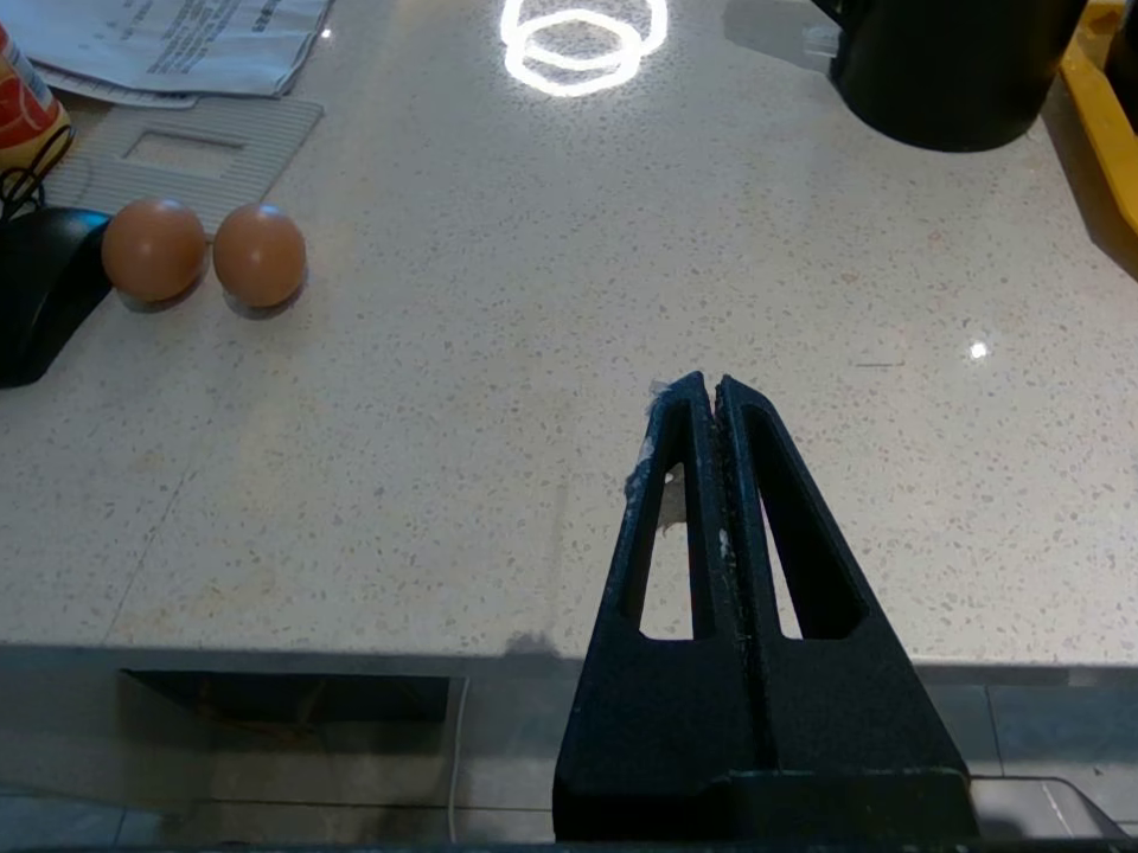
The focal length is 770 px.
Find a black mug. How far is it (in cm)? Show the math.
Position in the image: (941, 72)
Edges: (830, 75), (1053, 75)
Size in pixels = 1053 - 830 = 223 px
Actual size ~ 13.5 cm
Distance = focal length * actual size / size in pixels = 770 * 13.5 / 223 = 46.6 cm
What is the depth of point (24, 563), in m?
0.34
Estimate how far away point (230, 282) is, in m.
0.40
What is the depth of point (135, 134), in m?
0.49
